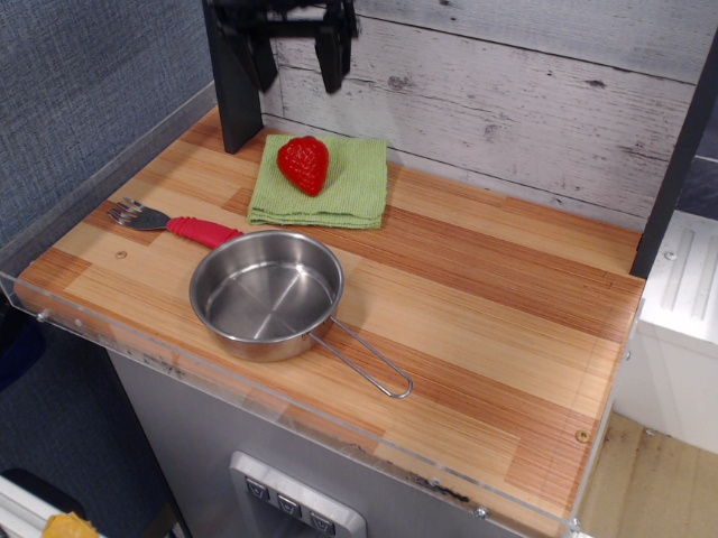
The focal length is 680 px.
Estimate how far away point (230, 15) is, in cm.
45.3
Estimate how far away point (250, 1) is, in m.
0.44
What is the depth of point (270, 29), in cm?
45.1
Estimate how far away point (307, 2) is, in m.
0.42
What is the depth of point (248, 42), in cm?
45.6
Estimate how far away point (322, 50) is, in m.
0.44
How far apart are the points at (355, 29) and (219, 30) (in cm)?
9.8
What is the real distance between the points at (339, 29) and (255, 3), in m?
0.06
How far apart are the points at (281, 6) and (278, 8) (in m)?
0.002
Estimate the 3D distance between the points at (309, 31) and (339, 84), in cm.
4.0
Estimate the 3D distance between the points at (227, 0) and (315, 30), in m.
0.06
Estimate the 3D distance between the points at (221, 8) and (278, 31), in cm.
4.2
